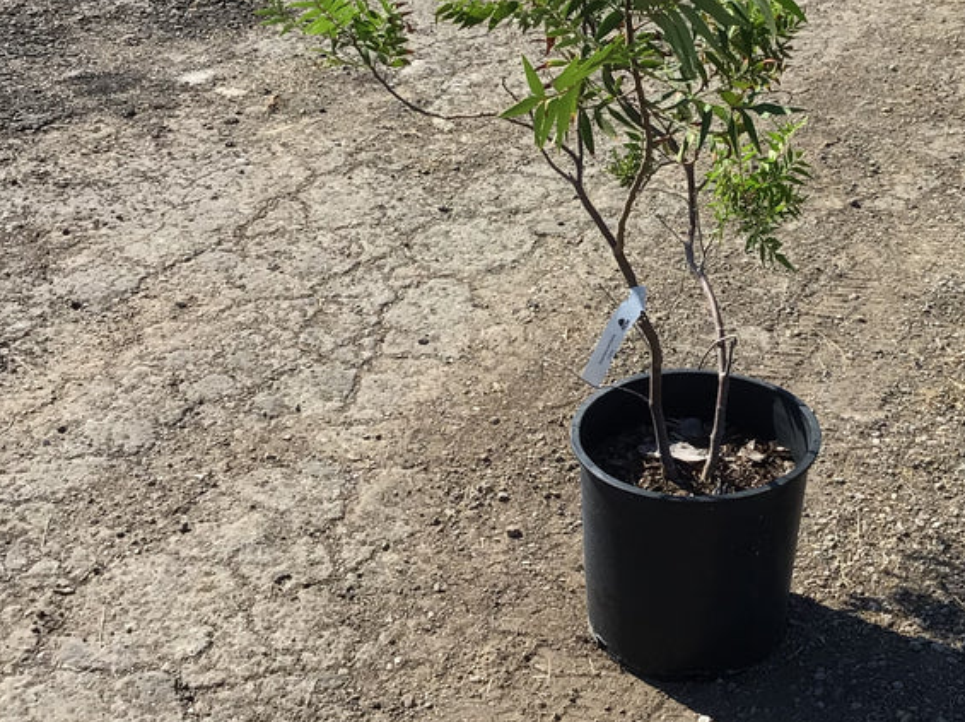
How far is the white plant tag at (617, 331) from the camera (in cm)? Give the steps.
Edge pixels: (642, 287), (587, 385)
True span: about 20.9 cm
Span in pixels = sqrt((642 - 587)^2 + (385 - 287)^2) = 112 px
Focal length: about 1470 px
Depth = focal length * true span / span in pixels = 1470 * 20.9 / 112 = 274.3 cm
